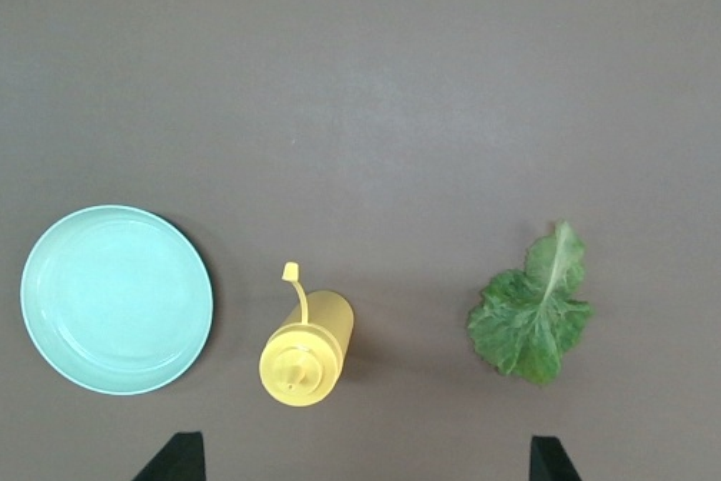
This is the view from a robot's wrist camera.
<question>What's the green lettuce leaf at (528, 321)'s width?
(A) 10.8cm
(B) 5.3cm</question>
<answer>(A)</answer>
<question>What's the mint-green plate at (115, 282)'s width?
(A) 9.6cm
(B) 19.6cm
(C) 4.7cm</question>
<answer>(B)</answer>
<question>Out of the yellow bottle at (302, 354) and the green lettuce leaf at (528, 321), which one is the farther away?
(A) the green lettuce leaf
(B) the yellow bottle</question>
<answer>(A)</answer>
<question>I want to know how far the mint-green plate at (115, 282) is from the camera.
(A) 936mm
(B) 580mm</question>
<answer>(B)</answer>
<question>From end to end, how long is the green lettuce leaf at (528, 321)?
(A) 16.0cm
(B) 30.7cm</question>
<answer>(A)</answer>
